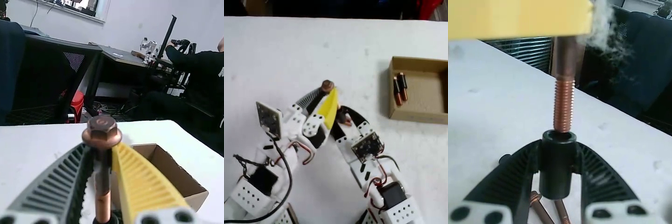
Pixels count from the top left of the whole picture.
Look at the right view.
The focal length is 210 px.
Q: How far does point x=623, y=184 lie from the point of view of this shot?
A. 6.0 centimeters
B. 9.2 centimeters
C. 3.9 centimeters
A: B
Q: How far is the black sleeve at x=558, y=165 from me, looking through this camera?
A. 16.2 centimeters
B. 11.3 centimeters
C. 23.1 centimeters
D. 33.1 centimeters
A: B
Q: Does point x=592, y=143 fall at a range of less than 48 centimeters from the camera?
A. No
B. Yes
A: B
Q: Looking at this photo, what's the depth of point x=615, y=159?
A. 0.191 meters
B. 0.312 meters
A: B
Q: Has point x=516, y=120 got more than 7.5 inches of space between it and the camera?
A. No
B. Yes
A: B
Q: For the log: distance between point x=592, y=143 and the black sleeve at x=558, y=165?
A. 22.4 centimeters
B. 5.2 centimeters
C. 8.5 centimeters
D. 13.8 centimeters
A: A
